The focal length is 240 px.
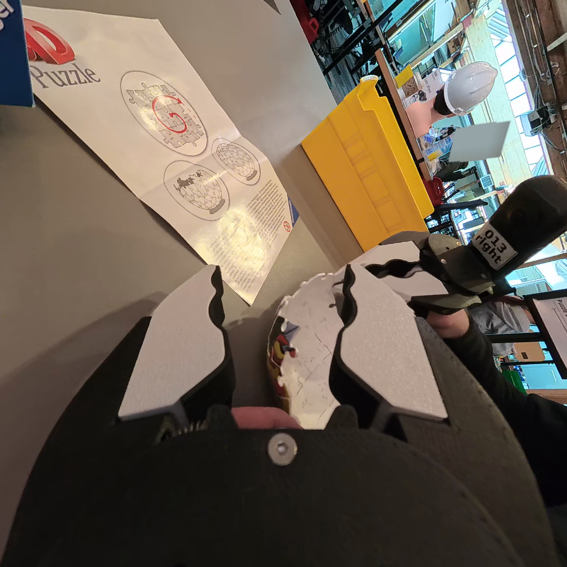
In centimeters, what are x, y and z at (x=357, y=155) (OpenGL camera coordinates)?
(10.0, 17.3, -32.2)

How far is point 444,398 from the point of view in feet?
0.20

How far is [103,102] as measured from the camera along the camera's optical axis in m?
0.15

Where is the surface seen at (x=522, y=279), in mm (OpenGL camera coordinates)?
(4589, 82, -4561)

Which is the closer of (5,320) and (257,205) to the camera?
(5,320)

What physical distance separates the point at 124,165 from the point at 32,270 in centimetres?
8.0

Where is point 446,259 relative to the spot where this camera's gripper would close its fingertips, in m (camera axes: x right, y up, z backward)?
(0.157, 0.013, -0.086)

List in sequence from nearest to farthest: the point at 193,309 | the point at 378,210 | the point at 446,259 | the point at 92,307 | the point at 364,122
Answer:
the point at 193,309 < the point at 92,307 < the point at 446,259 < the point at 364,122 < the point at 378,210

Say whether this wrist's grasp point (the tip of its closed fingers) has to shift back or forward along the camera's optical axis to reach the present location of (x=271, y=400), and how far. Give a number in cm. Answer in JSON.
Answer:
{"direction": "forward", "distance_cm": 3.5}

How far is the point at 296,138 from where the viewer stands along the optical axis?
347 millimetres

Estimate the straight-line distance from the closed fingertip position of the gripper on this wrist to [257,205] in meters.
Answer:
0.11

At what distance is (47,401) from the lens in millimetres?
95

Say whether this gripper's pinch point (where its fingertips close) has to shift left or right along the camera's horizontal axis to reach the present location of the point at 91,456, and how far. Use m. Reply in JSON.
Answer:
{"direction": "left", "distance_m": 0.042}

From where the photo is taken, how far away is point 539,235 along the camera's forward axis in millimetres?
182

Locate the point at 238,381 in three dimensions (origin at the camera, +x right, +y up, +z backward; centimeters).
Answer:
(-3.1, -6.7, -16.2)

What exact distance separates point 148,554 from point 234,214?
7.73 inches

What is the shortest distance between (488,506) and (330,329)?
133mm

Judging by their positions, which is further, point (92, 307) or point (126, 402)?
point (92, 307)

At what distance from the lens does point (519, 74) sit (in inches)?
189.98

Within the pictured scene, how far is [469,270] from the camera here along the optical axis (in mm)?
228

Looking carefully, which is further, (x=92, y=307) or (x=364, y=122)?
(x=364, y=122)

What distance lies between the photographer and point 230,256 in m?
0.19

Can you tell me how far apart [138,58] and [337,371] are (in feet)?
0.83

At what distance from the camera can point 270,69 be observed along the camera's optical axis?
1.131ft

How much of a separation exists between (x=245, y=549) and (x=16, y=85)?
0.574 ft

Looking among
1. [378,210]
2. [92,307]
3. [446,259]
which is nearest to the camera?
[92,307]

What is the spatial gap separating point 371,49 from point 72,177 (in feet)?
17.71
